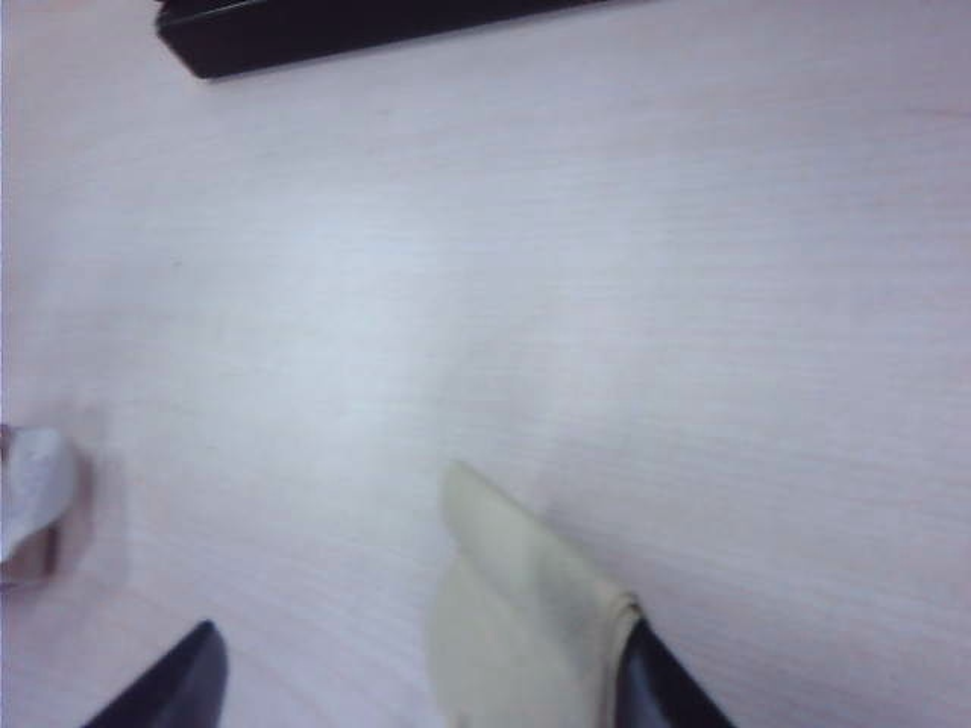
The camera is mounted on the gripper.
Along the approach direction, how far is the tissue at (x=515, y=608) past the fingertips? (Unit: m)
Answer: 0.04
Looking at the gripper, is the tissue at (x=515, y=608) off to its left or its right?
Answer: right
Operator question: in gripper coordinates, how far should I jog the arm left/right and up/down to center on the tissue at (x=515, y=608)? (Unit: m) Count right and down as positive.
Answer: (0.01, 0.05)
